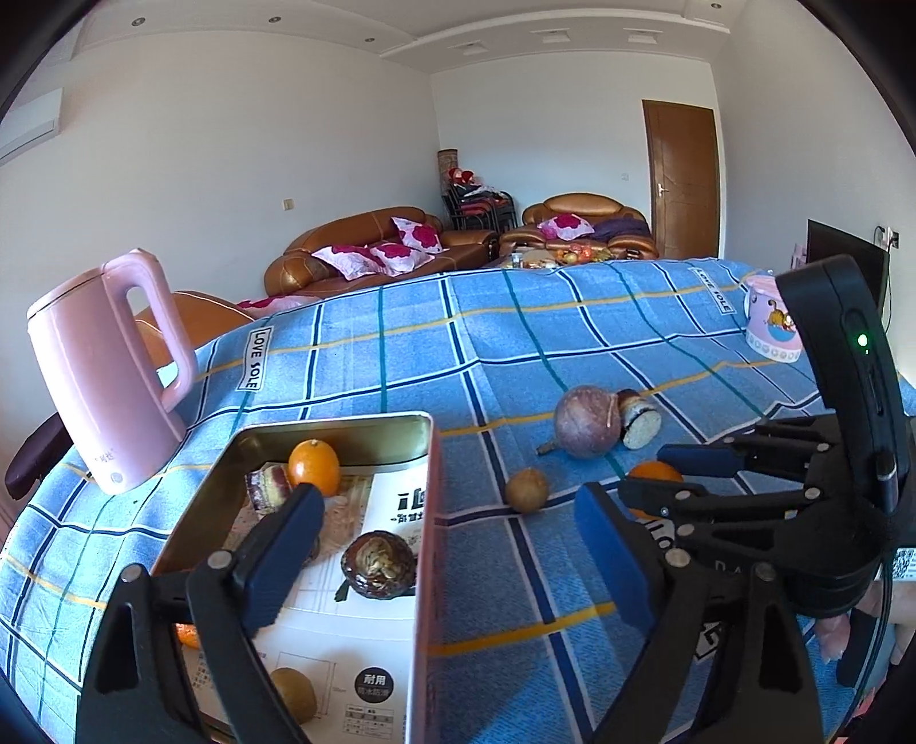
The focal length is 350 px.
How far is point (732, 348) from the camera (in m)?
0.311
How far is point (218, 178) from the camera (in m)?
1.656
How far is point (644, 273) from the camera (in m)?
0.403
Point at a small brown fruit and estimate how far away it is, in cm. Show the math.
Location: (526, 489)
Edge pixels: (512, 506), (544, 475)
Size in the image = √((544 − 512)² + (506 − 475)²) = 45 px
Physical size ≈ 2.5 cm
Distance = focal length × physical size / size in the image = 350 × 2.5 / 45 = 19.4 cm
